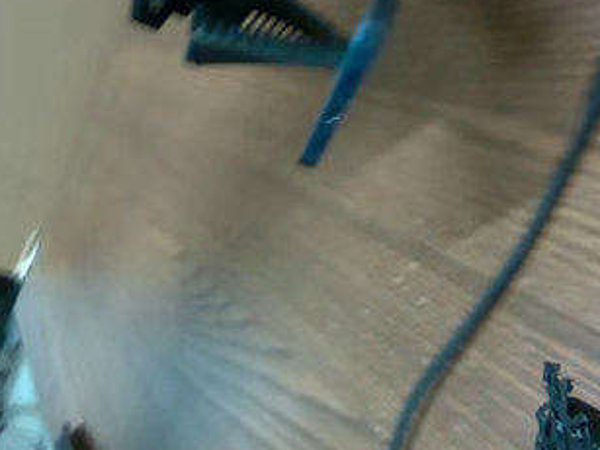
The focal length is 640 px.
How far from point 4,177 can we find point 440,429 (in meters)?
0.76

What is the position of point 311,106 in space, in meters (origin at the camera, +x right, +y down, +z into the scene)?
(0.007, -0.082, 0.440)

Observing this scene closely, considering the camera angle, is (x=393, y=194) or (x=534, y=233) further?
(x=393, y=194)

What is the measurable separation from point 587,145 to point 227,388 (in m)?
0.26

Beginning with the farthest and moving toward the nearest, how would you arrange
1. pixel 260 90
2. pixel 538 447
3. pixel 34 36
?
pixel 34 36 → pixel 260 90 → pixel 538 447

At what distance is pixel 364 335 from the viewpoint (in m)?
0.34

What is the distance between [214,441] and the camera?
41.4 cm

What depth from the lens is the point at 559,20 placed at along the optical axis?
11.83 inches

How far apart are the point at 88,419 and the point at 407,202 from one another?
1.286 feet

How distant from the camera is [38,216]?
89.4cm

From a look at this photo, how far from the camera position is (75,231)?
2.544ft

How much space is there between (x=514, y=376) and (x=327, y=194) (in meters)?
0.17

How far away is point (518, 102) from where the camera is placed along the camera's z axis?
1.002 feet

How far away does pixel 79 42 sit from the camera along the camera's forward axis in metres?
0.87

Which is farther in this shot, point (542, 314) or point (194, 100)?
point (194, 100)

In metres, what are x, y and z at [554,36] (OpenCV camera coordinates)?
(0.116, -0.087, 0.301)

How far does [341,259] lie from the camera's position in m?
0.37

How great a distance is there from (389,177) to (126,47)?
0.60 m

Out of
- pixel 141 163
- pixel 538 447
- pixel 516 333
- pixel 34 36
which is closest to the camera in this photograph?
pixel 538 447

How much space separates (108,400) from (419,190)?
36.0 centimetres

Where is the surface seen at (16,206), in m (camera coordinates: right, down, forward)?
(-0.408, -0.026, 0.875)

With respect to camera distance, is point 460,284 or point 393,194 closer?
point 460,284

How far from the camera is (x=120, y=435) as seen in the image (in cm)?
51.6
